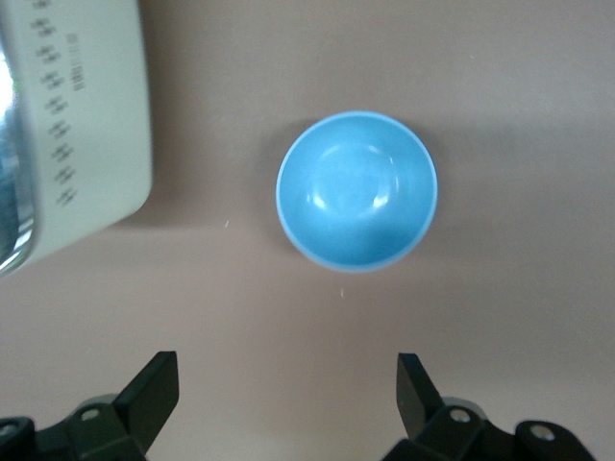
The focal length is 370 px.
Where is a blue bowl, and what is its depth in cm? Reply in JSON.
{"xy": [357, 187], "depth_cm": 35.1}
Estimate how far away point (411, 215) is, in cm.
33.3
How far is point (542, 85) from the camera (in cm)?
33.6
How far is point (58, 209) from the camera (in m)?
0.22
